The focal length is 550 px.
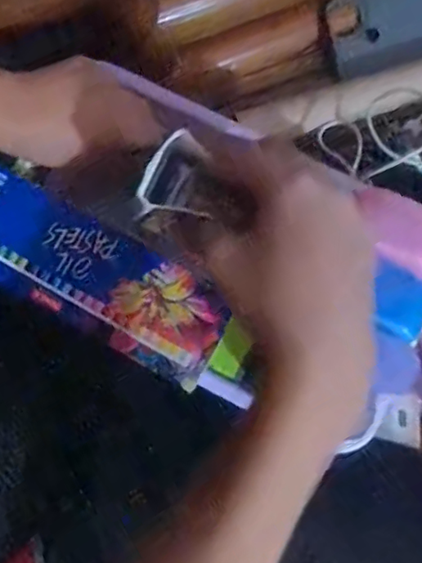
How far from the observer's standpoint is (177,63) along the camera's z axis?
0.479 meters

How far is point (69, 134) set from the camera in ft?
1.135

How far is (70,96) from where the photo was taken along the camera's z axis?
34.0cm

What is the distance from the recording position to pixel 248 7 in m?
0.454

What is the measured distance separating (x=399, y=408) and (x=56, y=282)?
0.928ft

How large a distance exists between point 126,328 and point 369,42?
1.198 ft

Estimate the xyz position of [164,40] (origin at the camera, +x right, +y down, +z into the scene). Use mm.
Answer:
(-39, -203, 451)

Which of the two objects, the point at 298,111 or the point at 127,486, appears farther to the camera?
the point at 298,111

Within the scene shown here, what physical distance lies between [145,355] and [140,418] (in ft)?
0.125

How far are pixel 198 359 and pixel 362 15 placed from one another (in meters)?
0.366

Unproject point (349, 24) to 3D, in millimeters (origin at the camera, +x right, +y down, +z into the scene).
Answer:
(126, -237, 507)

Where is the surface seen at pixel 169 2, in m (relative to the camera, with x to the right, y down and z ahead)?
(-0.034, -0.225, 0.430)

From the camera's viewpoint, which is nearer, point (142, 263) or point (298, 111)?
point (142, 263)

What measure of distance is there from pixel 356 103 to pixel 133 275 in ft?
0.834

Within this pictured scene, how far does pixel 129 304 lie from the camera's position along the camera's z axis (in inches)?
13.68

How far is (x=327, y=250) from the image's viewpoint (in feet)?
0.794

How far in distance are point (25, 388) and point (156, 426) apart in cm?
8.3

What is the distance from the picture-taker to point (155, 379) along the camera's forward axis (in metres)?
0.345

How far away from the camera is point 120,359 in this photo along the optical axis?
0.344 meters

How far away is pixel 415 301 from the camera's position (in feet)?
1.153

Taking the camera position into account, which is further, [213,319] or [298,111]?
[298,111]
